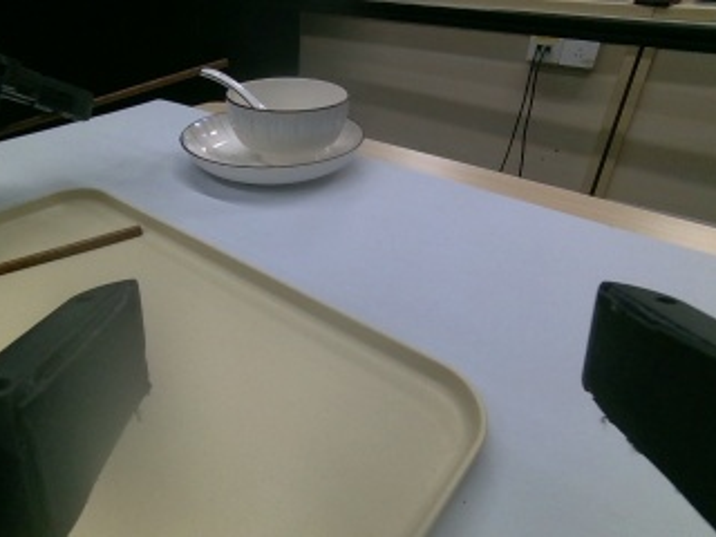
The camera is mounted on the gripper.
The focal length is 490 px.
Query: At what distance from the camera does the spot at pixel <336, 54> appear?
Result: Around 1749 millimetres.
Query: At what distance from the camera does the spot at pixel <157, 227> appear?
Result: Around 351 millimetres.
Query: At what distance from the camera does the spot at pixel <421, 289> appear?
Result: Around 324 millimetres.
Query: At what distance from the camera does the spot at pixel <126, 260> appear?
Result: Around 326 millimetres.
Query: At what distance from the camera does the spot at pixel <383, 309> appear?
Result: Around 304 millimetres.
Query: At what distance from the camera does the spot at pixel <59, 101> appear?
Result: Around 359 millimetres.
